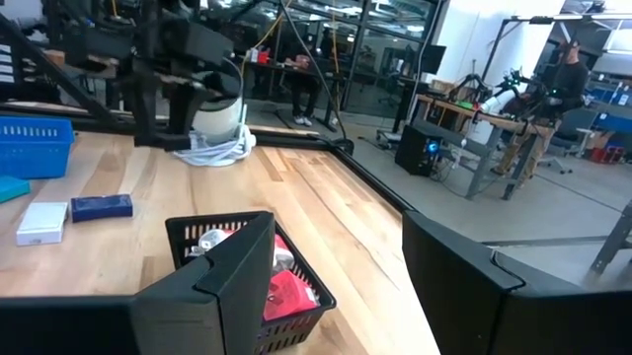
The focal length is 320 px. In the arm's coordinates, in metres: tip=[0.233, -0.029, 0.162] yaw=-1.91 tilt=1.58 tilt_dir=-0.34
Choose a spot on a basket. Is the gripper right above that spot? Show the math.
Basket: pixel (286, 330)
Spot straight below the gripper: below the picture
Gap right in the picture ≈ -0.008 m
Gap up in the picture ≈ 0.099 m
Picture right, in the arm's axes = (cos(yaw), sin(yaw)) = (cos(-1.91), sin(-1.91)) = (-0.333, -0.943)
Picture up, in the arm's axes = (-sin(yaw), cos(yaw)) = (0.943, -0.333)
Move = gap right × picture right + gap up × picture up = -0.008 × (-0.333, -0.943) + 0.099 × (0.943, -0.333) = (0.096, -0.025) m
Target = tip + move = (0.233, -0.029) + (0.096, -0.025) = (0.329, -0.054) m
Length of the move = √(0.096² + (-0.025)²) = 0.099 m
Lined up (within 0.02 m)? 0.099 ≥ 0.02, so no
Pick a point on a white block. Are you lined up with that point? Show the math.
White block: pixel (40, 231)
Spot straight below the gripper: below the picture
Gap right in the picture ≈ -0.267 m
Gap up in the picture ≈ 0.189 m
Picture right, in the arm's axes = (cos(yaw), sin(yaw)) = (cos(-1.91), sin(-1.91)) = (-0.333, -0.943)
Picture up, in the arm's axes = (-sin(yaw), cos(yaw)) = (0.943, -0.333)
Move = gap right × picture right + gap up × picture up = -0.267 × (-0.333, -0.943) + 0.189 × (0.943, -0.333) = (0.267, 0.189) m
Target = tip + move = (0.233, -0.029) + (0.267, 0.189) = (0.500, 0.160) m
Length of the move = √(0.267² + 0.189²) = 0.327 m
Lined up (within 0.02 m)? 0.327 ≥ 0.02, so no
